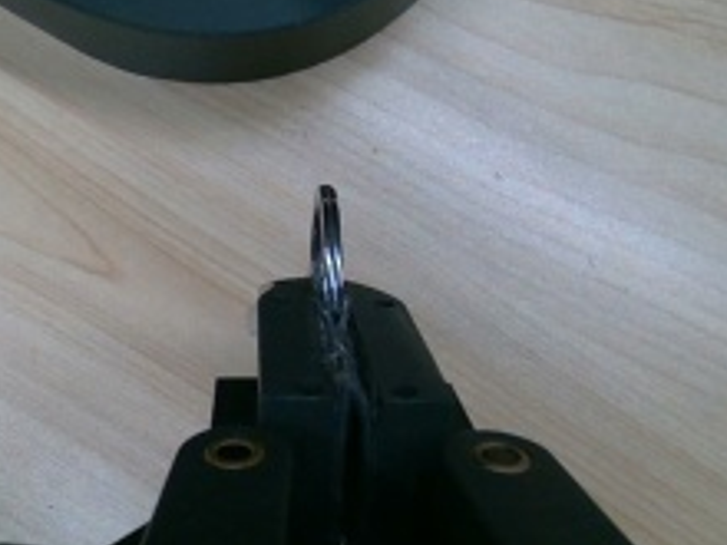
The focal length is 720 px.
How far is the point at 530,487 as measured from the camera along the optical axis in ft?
0.23

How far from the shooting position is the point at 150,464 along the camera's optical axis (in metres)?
0.17

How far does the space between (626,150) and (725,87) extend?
0.107 feet

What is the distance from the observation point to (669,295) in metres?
0.20

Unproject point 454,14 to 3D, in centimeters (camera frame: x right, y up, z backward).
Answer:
(2.3, 6.9, -20.2)

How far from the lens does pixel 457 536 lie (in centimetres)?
7.0

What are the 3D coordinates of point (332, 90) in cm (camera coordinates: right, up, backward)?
(-0.9, 4.8, -19.4)

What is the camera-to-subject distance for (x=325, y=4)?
0.20 m

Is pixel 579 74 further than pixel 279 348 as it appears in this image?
Yes

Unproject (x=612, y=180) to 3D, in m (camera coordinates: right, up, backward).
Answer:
(0.065, 0.024, -0.203)

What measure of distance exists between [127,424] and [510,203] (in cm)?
11.6

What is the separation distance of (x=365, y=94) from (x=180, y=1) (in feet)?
0.18

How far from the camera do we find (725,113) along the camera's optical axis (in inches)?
8.26

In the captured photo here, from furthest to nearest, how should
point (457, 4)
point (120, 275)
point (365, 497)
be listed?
point (457, 4)
point (120, 275)
point (365, 497)

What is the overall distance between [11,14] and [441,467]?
0.17 m

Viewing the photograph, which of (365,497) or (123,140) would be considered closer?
(365,497)

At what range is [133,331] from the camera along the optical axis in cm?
17.8

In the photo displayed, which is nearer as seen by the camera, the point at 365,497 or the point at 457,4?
the point at 365,497

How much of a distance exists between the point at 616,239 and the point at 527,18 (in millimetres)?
64

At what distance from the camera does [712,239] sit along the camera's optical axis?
0.672 feet

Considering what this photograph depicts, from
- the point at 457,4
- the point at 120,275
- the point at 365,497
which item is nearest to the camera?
the point at 365,497

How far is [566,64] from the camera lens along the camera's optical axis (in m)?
0.20

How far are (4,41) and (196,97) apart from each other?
53 millimetres
